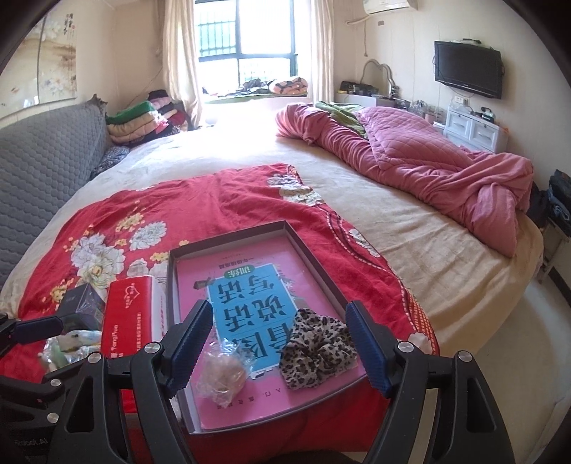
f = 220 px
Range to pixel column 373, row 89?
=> About 2.457 m
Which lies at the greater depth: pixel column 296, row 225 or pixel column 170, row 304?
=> Pixel column 296, row 225
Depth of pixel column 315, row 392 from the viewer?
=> About 0.202 m
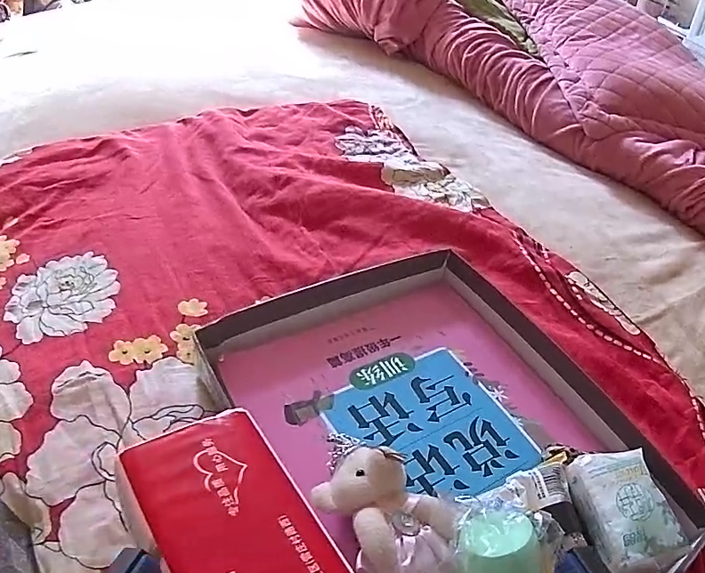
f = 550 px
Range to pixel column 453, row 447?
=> About 0.333 m
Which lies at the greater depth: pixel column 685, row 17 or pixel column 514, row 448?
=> Pixel column 685, row 17
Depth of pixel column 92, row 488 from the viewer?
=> About 0.281 m
